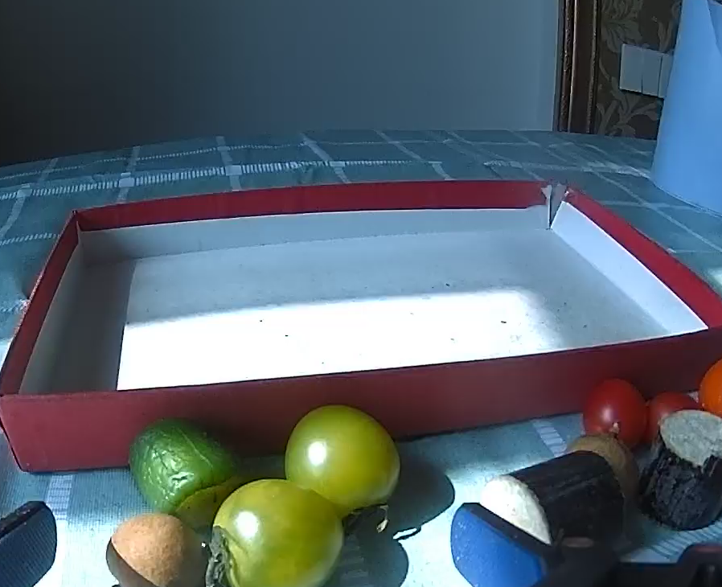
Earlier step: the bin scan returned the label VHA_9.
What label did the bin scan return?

VHA_9

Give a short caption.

Shallow tray behind assorted produce on a table

Tell me how far into the scene the green fruit at x=179, y=467 sits, measured from the camera. Give it in inches.

6.1 in.

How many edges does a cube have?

Twelve edges

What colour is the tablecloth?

The tablecloth is blue-green with white lines.

Do you think the empty red box at x=191, y=407 or the small brown round fruit at x=155, y=560 is closer to the camera?

The small brown round fruit.

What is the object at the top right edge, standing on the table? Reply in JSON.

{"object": "light blue container"}

